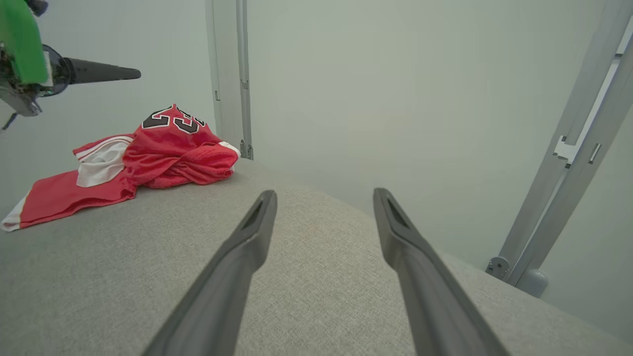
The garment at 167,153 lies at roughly 16.3 inches from the camera.
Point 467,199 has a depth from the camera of 20.7 inches.
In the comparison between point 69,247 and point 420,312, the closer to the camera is point 420,312.
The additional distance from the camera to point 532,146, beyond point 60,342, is 10.0 inches.
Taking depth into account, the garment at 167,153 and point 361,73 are 19.1 inches apart.
